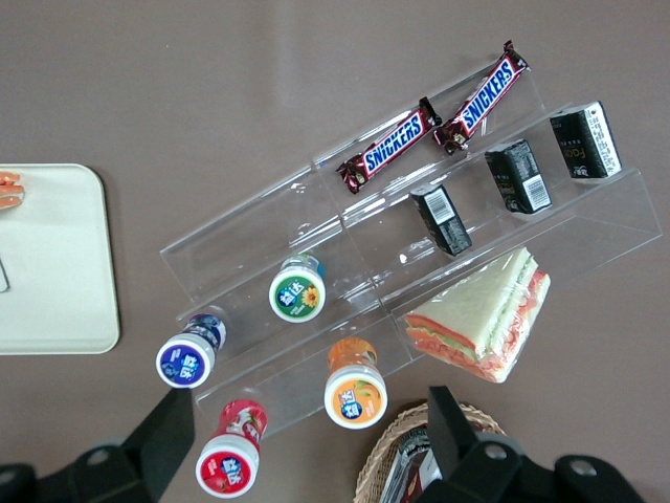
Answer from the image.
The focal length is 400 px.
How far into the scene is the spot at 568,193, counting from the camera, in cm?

Around 53.3 cm

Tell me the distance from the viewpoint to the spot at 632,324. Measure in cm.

Around 58.4 cm

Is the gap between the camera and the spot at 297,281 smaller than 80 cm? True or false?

True

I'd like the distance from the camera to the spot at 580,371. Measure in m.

Around 0.597 m

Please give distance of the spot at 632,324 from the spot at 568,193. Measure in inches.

Around 8.9 in

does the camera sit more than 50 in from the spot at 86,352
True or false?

False

